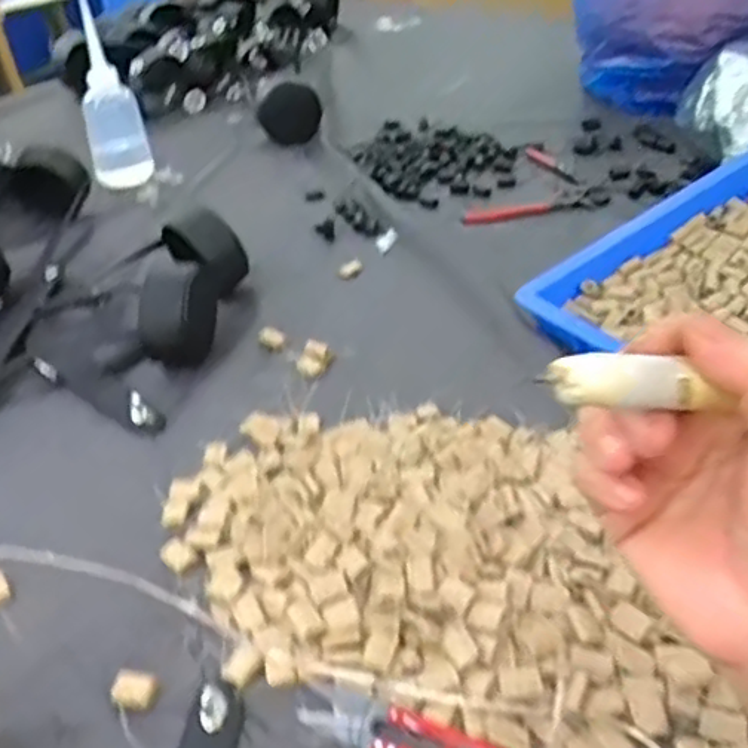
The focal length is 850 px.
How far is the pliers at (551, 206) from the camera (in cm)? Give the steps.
Edge pixels: (461, 218), (610, 194)
Actual span parallel to the image plane: about 15.6 cm
Span in the image = sqrt((610 - 461)^2 + (218 - 194)^2) = 151 px
Depth = focal length * actual span / span in the image = 850 * 15.6 / 151 = 87.8 cm
